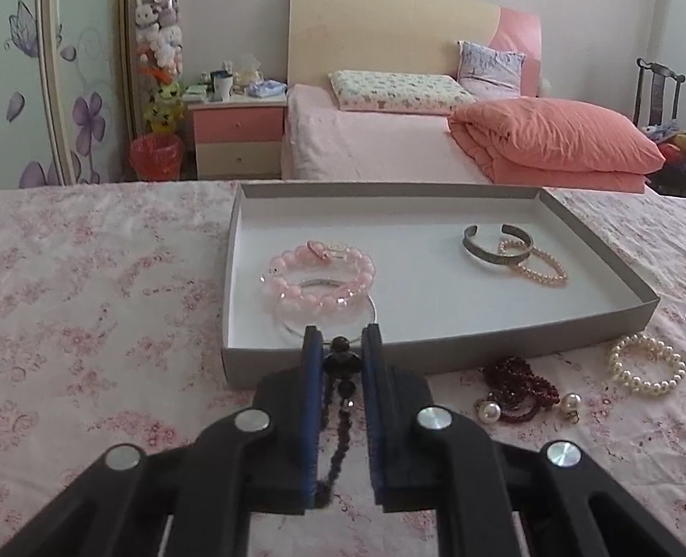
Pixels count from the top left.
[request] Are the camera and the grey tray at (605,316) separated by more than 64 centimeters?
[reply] No.
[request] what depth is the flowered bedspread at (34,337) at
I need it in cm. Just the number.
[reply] 24.1
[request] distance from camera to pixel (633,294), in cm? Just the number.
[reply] 29.6
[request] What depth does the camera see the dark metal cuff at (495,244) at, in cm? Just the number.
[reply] 37.9
